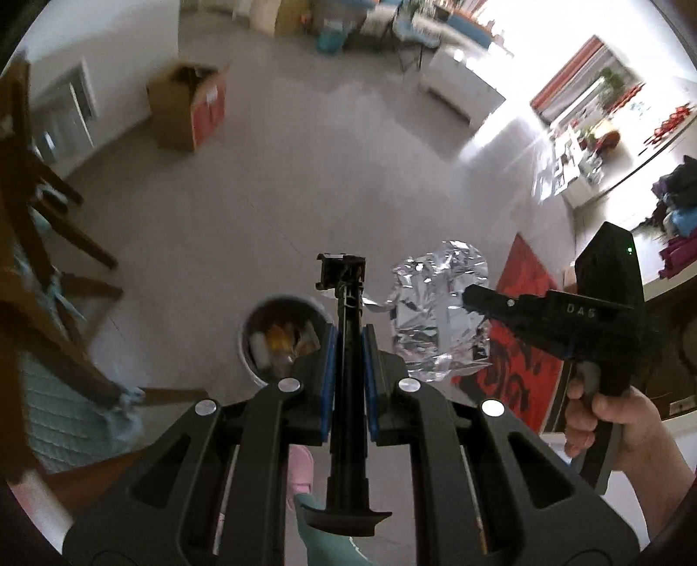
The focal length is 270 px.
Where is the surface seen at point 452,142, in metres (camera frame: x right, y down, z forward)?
(0.730, -0.934, 1.651)

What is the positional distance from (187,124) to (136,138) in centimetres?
40.2

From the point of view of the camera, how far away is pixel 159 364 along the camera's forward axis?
2.161 feet

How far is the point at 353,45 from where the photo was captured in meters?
1.680

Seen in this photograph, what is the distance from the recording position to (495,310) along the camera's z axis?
6.60 inches

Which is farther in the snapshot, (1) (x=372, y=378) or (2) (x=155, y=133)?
(2) (x=155, y=133)

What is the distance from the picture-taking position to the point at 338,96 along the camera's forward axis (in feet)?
4.695

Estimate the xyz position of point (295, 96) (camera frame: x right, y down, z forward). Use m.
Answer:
(-0.318, -1.044, 1.310)

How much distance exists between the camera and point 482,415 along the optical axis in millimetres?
63

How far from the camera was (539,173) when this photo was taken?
2.145m

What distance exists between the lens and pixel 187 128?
0.828m

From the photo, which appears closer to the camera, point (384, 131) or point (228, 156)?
point (228, 156)

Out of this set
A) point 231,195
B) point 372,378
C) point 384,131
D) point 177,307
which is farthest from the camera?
point 384,131

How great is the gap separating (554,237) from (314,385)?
2.435 m

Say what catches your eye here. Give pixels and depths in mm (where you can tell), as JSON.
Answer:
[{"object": "pink slipper", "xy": [301, 469], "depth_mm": 637}, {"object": "cardboard box", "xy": [187, 109], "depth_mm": 740}, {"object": "red mat", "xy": [517, 370]}, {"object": "round grey trash bin", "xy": [283, 330], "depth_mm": 663}]

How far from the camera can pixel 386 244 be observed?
3.606 feet

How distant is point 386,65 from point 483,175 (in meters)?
1.382

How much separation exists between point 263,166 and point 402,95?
1379 mm
